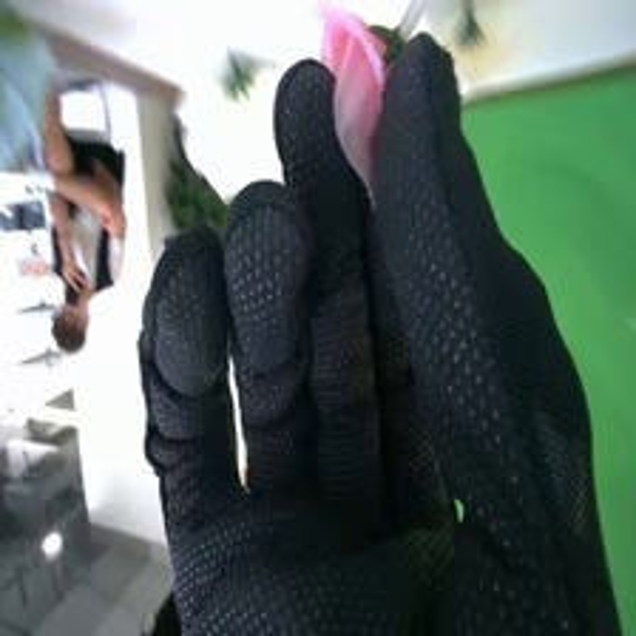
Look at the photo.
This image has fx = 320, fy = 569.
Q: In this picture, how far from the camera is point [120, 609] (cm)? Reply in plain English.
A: Point [120, 609] sits 279.0 centimetres from the camera.
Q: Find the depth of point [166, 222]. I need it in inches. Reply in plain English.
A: The range from the camera to point [166, 222] is 112.5 inches.
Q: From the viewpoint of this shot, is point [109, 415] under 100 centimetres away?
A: No
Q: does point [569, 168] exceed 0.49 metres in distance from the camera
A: Yes
